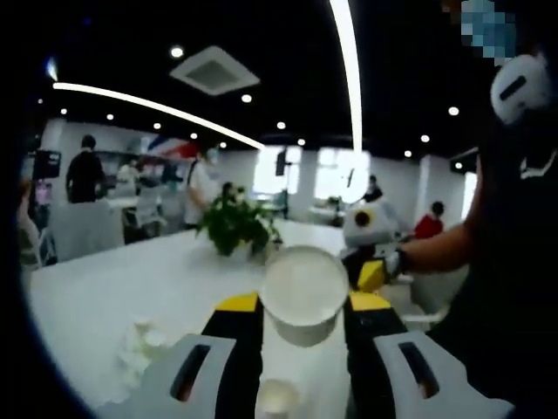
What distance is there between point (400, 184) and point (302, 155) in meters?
3.141

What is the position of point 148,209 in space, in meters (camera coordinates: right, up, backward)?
(-2.223, 0.088, -2.103)

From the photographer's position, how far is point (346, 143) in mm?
5161

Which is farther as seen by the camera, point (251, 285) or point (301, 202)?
point (301, 202)

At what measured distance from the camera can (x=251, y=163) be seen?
5.967 m

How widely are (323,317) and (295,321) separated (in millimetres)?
15

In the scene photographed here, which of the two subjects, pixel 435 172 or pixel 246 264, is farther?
pixel 435 172

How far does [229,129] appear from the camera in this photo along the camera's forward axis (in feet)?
14.084

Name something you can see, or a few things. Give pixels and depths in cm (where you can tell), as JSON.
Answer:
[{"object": "potted plant", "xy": [236, 228], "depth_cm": 75.3}, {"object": "white paper cup", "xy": [305, 292], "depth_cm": 10.0}, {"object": "long white table", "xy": [131, 288]}]

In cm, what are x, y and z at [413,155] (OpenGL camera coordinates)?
(334.9, 170.7, -442.2)

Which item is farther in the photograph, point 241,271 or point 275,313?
point 241,271

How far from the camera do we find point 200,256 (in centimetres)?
85.3

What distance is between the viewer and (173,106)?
281.7 cm

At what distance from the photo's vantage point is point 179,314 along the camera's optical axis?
0.405 metres

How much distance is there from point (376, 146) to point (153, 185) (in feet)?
20.765

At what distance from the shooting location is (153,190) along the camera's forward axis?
7.377 feet

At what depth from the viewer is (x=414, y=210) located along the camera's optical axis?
4556 mm

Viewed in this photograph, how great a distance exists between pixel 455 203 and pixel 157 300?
5.384 m
